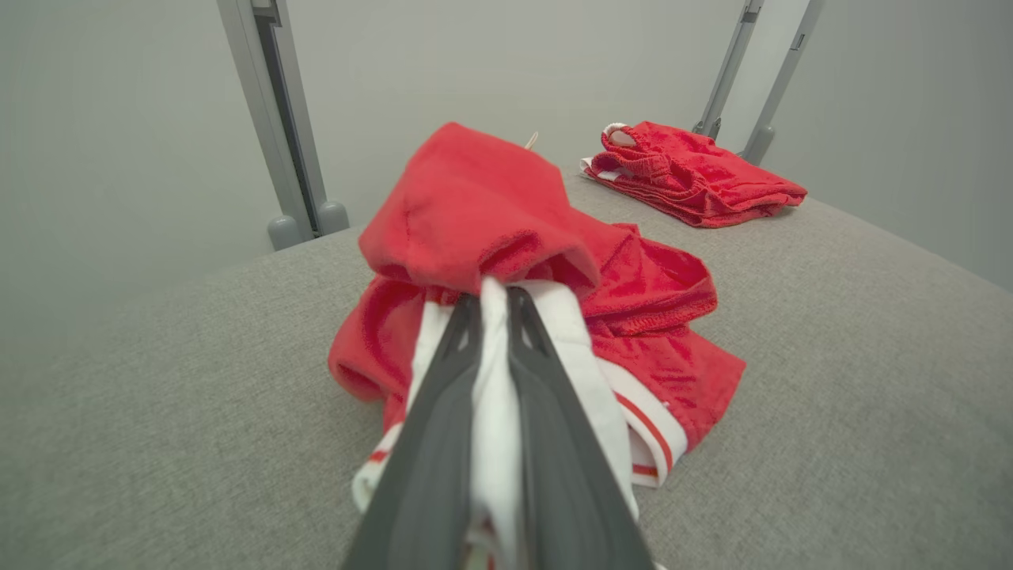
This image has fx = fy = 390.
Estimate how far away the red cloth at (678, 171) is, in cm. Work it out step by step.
Physical size ≈ 17.4 cm
Edge pixels: (602, 135), (771, 215)
Size in the image = √((771 − 602)² + (215 − 135)²) = 187 px
Depth = focal length × physical size ÷ size in the image = 390 × 17.4 ÷ 187 = 36.3 cm
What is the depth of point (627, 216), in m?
0.329
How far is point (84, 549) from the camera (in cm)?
12.3
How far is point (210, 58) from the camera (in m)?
0.383
